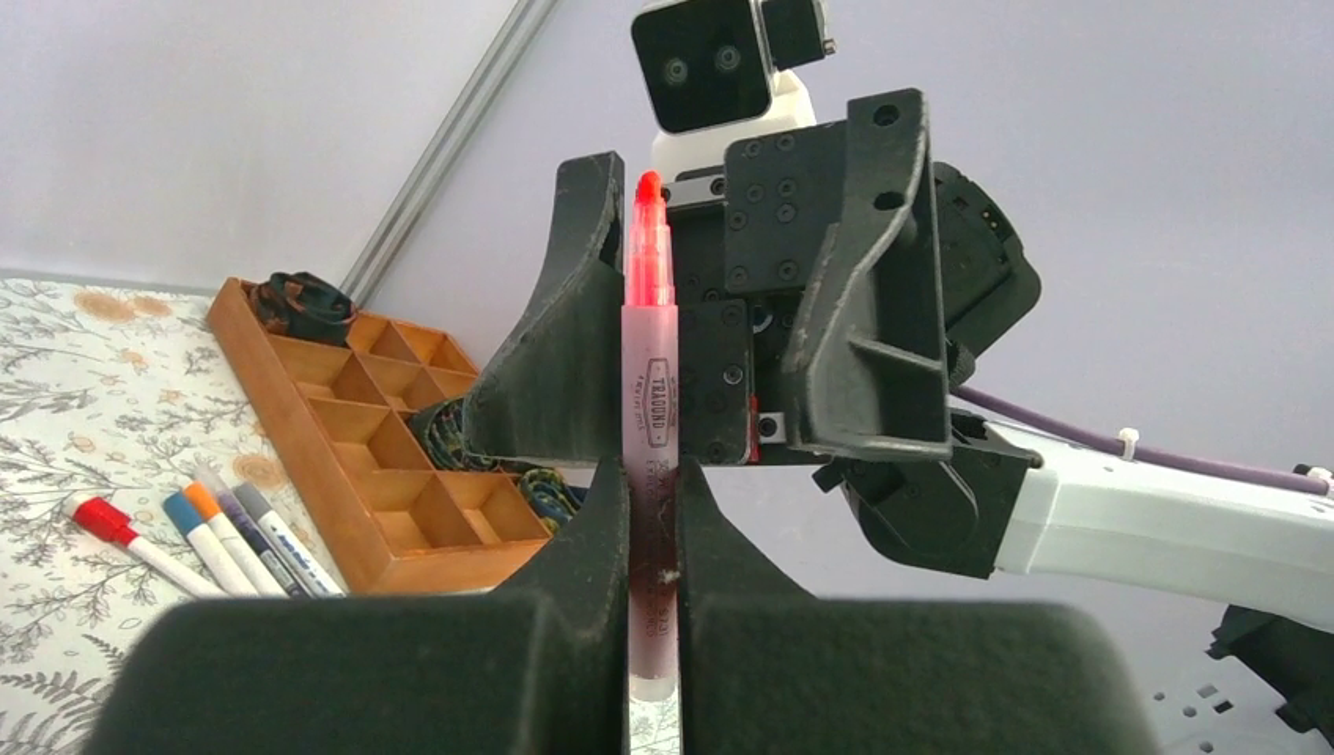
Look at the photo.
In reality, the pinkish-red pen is 0.010 m wide.
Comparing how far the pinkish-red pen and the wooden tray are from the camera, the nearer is the pinkish-red pen.
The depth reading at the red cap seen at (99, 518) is 0.382 m.
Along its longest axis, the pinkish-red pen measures 0.100 m.
